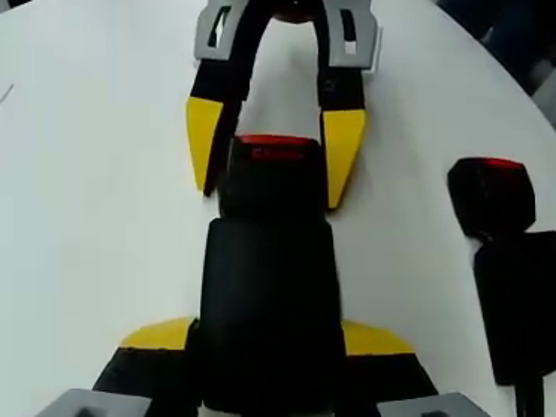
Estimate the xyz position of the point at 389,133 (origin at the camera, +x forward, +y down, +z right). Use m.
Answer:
(0.201, -0.049, 0.076)

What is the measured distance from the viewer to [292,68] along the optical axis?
9.53 inches

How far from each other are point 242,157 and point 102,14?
39.1cm

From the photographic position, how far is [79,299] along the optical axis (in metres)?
0.130

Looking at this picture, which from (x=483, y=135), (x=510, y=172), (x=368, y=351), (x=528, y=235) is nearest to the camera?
(x=368, y=351)

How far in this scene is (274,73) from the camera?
0.236m

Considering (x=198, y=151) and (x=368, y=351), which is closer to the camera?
(x=368, y=351)

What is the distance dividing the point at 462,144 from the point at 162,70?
0.813 feet

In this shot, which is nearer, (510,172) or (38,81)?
(510,172)

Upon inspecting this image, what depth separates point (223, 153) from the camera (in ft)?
0.535

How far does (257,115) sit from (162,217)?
9.5cm

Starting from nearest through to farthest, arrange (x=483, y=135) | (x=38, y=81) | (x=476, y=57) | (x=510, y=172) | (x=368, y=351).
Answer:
(x=368, y=351) → (x=510, y=172) → (x=483, y=135) → (x=38, y=81) → (x=476, y=57)

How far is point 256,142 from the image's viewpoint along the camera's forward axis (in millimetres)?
149

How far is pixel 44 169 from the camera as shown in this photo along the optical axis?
17.5cm

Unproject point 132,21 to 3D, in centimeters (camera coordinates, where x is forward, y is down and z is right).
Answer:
(30.9, -22.6, -17.9)

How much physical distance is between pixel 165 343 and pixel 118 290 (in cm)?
5.9

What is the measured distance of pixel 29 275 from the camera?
0.133m

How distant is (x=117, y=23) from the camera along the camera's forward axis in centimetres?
31.1

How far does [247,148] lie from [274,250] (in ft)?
0.186

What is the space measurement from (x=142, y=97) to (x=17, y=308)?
0.573 ft

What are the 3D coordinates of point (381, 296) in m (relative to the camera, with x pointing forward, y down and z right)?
(0.140, 0.042, 0.049)

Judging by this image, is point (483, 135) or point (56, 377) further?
point (483, 135)

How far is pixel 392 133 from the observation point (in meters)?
0.201
